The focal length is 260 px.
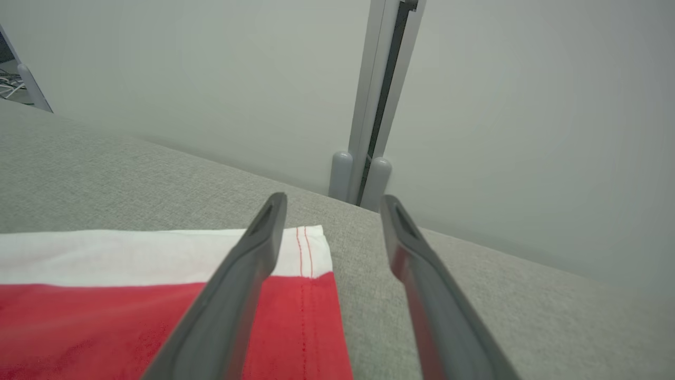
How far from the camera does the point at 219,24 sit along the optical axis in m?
0.401

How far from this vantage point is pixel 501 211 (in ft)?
1.439

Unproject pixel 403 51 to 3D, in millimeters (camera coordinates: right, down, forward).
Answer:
(96, -188, 356)

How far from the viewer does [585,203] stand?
379 mm

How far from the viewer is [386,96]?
1.307 feet

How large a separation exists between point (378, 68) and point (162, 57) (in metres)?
0.403

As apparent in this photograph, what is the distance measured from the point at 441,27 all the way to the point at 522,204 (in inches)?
11.99

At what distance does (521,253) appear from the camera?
1.536ft

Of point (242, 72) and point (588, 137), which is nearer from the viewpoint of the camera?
point (588, 137)

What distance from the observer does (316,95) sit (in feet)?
1.380

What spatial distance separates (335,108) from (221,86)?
21.6 centimetres

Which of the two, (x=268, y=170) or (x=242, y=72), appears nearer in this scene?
(x=242, y=72)

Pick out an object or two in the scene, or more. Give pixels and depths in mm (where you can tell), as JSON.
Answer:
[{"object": "grey metal post", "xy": [368, 105], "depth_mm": 412}, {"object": "garment", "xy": [132, 316]}]

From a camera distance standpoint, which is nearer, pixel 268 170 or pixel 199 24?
pixel 199 24

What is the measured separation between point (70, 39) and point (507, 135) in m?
0.871

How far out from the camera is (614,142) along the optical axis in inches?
12.71

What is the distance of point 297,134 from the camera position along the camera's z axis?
0.474 metres

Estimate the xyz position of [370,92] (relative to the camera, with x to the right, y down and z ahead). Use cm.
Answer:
(5.6, -14.6, 39.8)
